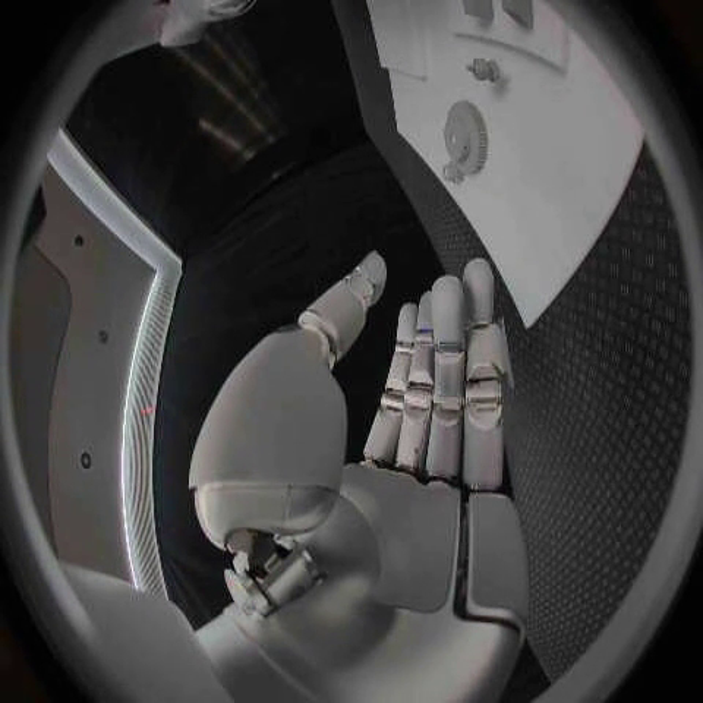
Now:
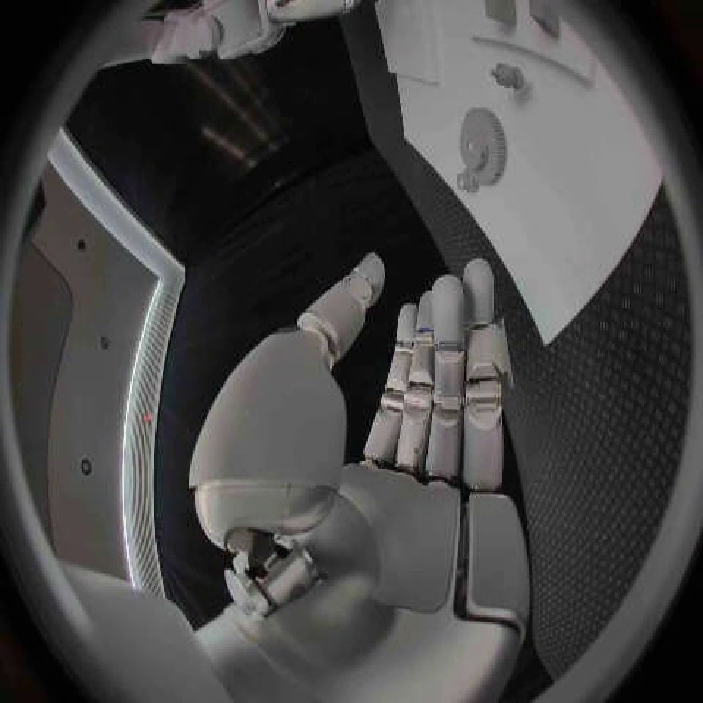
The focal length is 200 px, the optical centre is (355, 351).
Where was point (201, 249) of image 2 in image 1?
[198, 242]
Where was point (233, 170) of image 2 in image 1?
[231, 162]
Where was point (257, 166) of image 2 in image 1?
[254, 157]
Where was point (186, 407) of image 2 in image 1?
[185, 400]
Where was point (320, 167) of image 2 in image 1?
[317, 159]
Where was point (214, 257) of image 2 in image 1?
[211, 250]
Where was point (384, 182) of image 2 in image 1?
[381, 174]
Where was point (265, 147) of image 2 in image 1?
[263, 138]
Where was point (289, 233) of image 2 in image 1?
[286, 225]
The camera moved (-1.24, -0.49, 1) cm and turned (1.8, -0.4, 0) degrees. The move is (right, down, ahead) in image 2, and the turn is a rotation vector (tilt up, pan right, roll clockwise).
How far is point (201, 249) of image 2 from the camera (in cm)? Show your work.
In image 1: (198, 242)
Lens distortion: too large to triangulate
Depth ≈ 185.3 cm
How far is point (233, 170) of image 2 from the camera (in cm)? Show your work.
In image 1: (231, 162)
Lens distortion: too large to triangulate
Depth ≈ 137.5 cm
